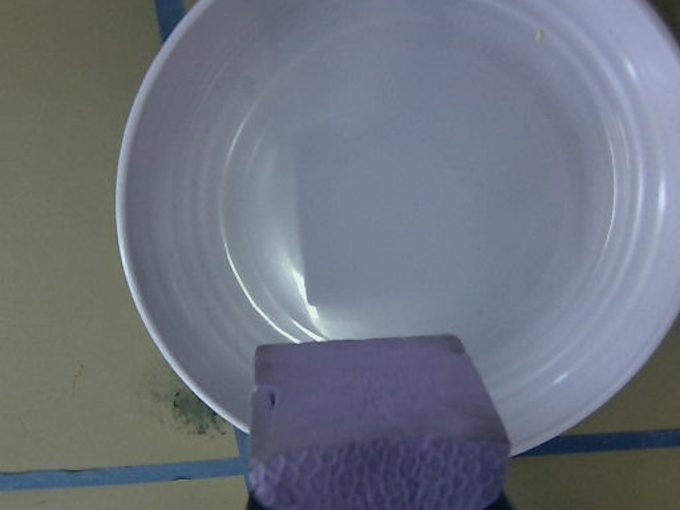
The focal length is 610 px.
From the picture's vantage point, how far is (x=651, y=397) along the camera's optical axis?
263 mm

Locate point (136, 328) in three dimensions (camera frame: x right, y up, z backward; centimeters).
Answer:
(-8.5, -3.1, -25.3)

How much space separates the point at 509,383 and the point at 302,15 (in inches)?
6.30

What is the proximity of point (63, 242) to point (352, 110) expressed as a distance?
0.124 m

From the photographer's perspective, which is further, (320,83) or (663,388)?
(663,388)

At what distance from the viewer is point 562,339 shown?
0.242 meters

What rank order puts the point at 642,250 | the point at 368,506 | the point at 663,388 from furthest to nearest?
the point at 663,388 > the point at 642,250 > the point at 368,506

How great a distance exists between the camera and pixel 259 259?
23.5 centimetres

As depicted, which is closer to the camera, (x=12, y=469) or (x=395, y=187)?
(x=395, y=187)

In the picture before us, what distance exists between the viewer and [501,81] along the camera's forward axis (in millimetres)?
213

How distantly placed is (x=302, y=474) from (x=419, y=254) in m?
0.128

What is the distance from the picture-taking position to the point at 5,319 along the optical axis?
0.825 ft

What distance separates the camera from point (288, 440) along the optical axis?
12.5 cm

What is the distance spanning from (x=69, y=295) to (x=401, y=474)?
0.176 meters

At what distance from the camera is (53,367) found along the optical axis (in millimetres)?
259

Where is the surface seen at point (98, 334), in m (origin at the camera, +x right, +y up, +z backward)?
(-0.101, -0.033, -0.254)

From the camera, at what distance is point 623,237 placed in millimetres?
227

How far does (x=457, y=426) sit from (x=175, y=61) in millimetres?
139

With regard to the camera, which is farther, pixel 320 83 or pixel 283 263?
pixel 283 263

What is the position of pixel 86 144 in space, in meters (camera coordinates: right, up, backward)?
(-0.093, 0.041, -0.225)

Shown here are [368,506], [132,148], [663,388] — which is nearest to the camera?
[368,506]

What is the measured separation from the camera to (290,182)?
0.738 ft

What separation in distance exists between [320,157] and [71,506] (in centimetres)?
20.8
